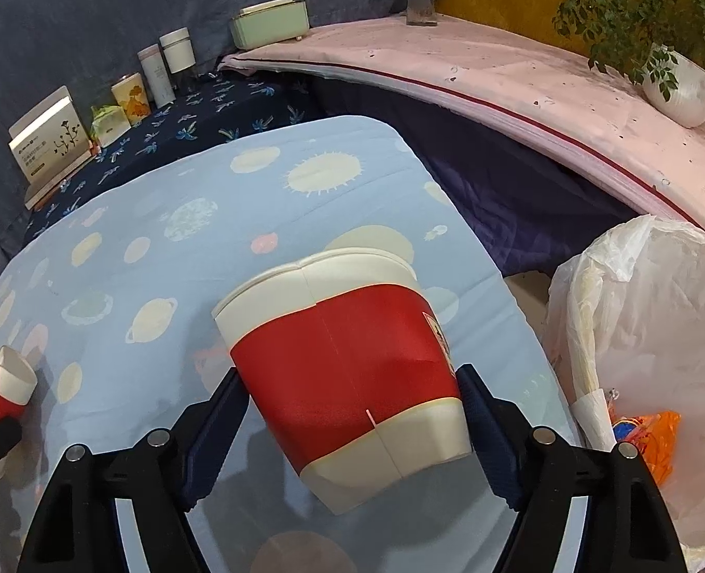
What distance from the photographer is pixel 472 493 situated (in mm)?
106

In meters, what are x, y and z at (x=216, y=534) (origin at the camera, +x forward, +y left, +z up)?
(0.102, 0.061, -0.111)

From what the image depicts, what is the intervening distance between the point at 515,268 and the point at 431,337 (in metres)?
0.547

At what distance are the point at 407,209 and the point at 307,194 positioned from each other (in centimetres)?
7.8

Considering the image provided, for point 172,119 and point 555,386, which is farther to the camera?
point 172,119

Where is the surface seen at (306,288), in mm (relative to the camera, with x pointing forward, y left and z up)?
(113, 16, -1)

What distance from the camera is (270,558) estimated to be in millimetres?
96

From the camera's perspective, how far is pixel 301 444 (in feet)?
0.304

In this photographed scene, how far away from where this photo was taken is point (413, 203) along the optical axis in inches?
8.55

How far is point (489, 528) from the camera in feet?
0.310

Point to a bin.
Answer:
(671, 365)

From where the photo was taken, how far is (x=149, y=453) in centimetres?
6.2

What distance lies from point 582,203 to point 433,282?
0.334 metres

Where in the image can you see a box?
(52,140)

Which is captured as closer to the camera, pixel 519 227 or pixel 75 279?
pixel 75 279

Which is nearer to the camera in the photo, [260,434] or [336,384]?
[336,384]

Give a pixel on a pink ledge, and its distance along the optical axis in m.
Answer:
(506, 91), 0.260 m

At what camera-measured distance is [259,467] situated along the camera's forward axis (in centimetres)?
12.3

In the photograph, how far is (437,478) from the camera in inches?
4.43

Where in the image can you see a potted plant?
[671, 80]

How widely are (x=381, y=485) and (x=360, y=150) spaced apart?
0.264m
